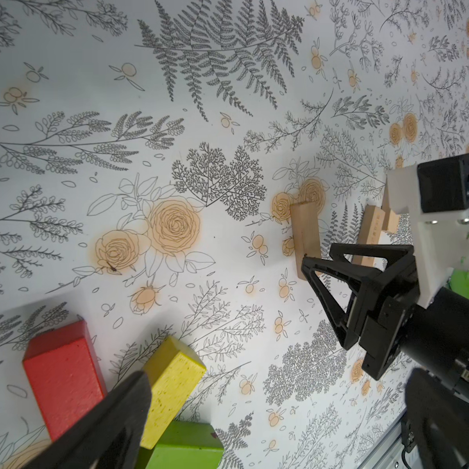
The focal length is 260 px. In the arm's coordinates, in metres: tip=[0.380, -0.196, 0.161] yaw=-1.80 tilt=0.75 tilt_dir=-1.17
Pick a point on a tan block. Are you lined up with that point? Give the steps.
Tan block: at (304, 235)
Spot straight below the gripper: (167, 294)
Error right in the image ≈ 0.129 m
Error up in the image ≈ 0.039 m
Image right, in the arm's axes = (cos(yaw), sin(yaw)) = (cos(-1.80), sin(-1.80)) = (-0.227, -0.974)
Image up, in the arm's axes = (-sin(yaw), cos(yaw)) = (0.974, -0.227)
Move = error right × image right + error up × image up = 0.129 × (-0.227, -0.974) + 0.039 × (0.974, -0.227) = (0.009, -0.134) m
Goal = tip + move = (0.380, -0.196) + (0.009, -0.134) = (0.389, -0.330) m
Length of the move = √(0.009² + (-0.134)²) = 0.134 m
Lined up (within 0.02 m)? 0.134 ≥ 0.02, so no
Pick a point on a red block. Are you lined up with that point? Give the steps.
Red block: at (63, 378)
Spot straight below the gripper: (167, 294)
Error right in the image ≈ -0.064 m
Error up in the image ≈ -0.029 m
Image right, in the arm's axes = (cos(yaw), sin(yaw)) = (cos(-1.80), sin(-1.80)) = (-0.227, -0.974)
Image up, in the arm's axes = (-sin(yaw), cos(yaw)) = (0.974, -0.227)
Move = error right × image right + error up × image up = -0.064 × (-0.227, -0.974) + (-0.029) × (0.974, -0.227) = (-0.014, 0.069) m
Goal = tip + move = (0.380, -0.196) + (-0.014, 0.069) = (0.366, -0.127) m
Length of the move = √((-0.014)² + 0.069²) = 0.070 m
Lined up (within 0.02 m)? 0.070 ≥ 0.02, so no
